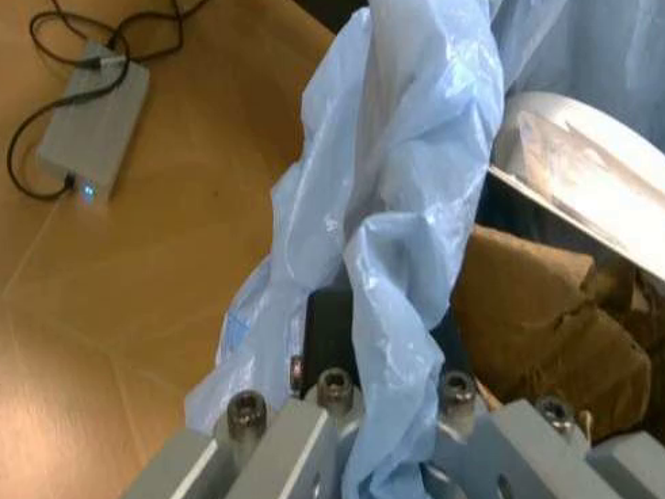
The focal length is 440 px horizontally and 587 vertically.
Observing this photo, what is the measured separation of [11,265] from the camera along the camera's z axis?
0.811 meters

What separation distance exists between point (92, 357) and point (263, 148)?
1.798 feet

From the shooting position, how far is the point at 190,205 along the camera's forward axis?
1.007 meters

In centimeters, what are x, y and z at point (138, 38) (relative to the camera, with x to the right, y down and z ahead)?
(-46.9, -38.2, 109.1)

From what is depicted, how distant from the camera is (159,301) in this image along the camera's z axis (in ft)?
2.966

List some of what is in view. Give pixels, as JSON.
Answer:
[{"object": "baggy light-blue liner", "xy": [406, 220]}]

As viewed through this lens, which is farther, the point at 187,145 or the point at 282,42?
the point at 282,42

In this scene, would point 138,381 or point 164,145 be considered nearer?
point 138,381

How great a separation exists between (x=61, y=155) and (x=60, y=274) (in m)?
0.181

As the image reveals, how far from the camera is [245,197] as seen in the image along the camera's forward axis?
1.074 m

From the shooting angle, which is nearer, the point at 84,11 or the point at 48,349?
the point at 48,349

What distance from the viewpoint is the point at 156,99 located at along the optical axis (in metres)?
1.058

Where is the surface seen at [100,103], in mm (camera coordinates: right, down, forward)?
(-493, -232, 954)

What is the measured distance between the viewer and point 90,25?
1046 mm

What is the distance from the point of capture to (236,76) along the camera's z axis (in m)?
1.187

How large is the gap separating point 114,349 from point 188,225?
10.05 inches

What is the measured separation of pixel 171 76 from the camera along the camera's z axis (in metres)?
1.097

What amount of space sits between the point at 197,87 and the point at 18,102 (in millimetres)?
377
